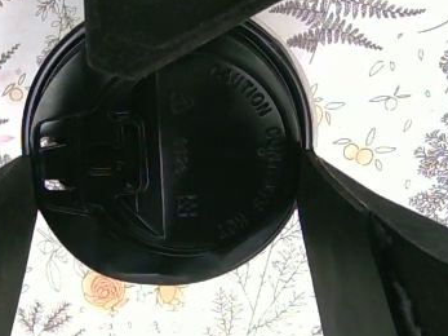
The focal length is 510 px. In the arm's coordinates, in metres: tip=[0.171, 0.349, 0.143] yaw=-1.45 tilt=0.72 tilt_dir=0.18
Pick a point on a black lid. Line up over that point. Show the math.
Black lid: pixel (168, 169)
Going straight down, the gripper lands at: (168, 166)
Offset right in the picture ~ 0.000 m
Offset up in the picture ~ 0.001 m
Picture right, in the arm's axes = (cos(yaw), sin(yaw)) = (cos(-1.45), sin(-1.45)) = (0.121, -0.993)
Picture up, in the arm's axes = (-sin(yaw), cos(yaw)) = (0.993, 0.121)
Move = offset right * picture right + offset up * picture up = 0.000 * (0.121, -0.993) + 0.001 * (0.993, 0.121) = (0.001, 0.000) m
Target = tip + move = (0.171, 0.349) + (0.001, 0.000) = (0.172, 0.349) m
Length of the move = sqrt(0.001**2 + 0.000**2) = 0.001 m
Lined up to begin with (within 0.02 m)? 0.001 < 0.02, so yes
